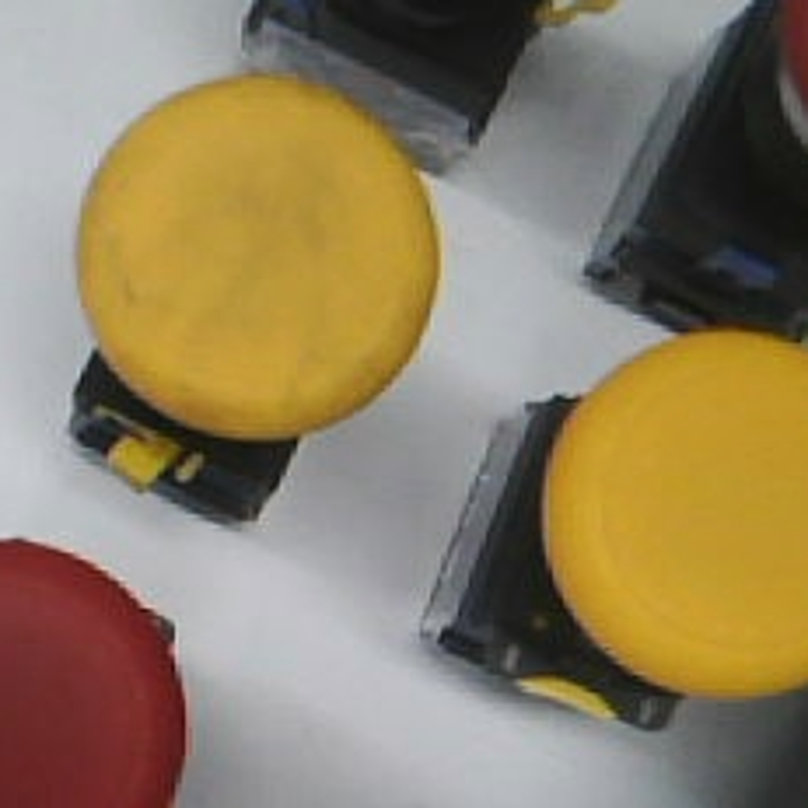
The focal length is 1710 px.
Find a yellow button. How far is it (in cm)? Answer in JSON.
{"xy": [260, 253], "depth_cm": 17.7}
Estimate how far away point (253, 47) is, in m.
0.241
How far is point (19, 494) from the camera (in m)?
0.249
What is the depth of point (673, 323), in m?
0.253
